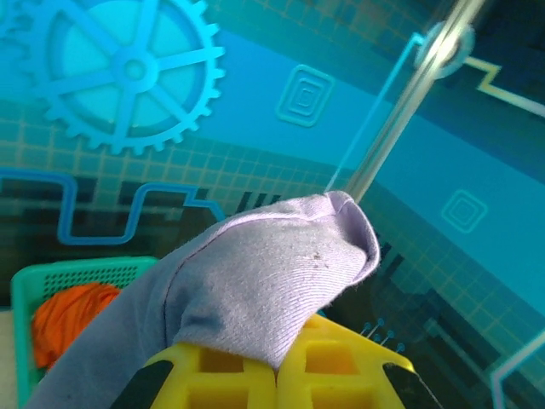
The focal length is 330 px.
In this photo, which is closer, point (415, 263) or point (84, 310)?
point (84, 310)

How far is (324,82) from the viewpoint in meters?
0.68

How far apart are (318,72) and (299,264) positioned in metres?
0.65

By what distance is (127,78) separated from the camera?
502 millimetres

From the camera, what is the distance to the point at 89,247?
2.110ft

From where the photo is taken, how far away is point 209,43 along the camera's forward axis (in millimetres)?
529

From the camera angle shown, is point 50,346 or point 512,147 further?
point 512,147

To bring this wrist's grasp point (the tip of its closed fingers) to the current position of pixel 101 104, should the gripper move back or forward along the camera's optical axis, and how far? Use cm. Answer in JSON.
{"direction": "forward", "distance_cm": 41.3}

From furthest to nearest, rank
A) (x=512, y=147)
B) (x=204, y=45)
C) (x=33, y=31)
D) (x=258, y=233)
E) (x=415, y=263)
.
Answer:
1. (x=415, y=263)
2. (x=512, y=147)
3. (x=204, y=45)
4. (x=33, y=31)
5. (x=258, y=233)

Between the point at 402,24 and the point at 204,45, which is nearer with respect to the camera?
the point at 204,45

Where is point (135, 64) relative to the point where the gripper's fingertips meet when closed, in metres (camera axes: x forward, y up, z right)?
(0.403, 0.245, -0.207)

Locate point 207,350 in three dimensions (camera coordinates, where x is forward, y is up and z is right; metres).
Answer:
(0.068, -0.030, -0.013)

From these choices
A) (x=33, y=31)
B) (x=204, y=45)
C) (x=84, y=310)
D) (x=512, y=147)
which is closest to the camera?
(x=33, y=31)

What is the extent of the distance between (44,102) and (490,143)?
79.4cm

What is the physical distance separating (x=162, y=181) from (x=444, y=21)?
0.69 metres

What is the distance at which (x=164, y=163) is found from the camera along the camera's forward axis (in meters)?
0.62

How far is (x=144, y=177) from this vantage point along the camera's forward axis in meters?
0.61

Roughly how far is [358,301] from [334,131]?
0.46m

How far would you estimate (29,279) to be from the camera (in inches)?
22.67

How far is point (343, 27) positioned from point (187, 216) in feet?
1.61

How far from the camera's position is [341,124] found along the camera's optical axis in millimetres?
770

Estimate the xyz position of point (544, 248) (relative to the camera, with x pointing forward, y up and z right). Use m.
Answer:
(0.587, -0.079, 0.487)

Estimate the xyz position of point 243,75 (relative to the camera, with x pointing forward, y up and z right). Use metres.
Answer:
(0.588, 0.228, -0.052)

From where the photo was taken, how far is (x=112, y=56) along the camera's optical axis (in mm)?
476

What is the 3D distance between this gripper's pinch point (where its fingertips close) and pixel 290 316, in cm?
2.5

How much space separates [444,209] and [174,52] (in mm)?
628

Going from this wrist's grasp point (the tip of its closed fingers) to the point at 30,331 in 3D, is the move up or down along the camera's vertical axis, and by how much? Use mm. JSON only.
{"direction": "down", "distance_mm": 170}
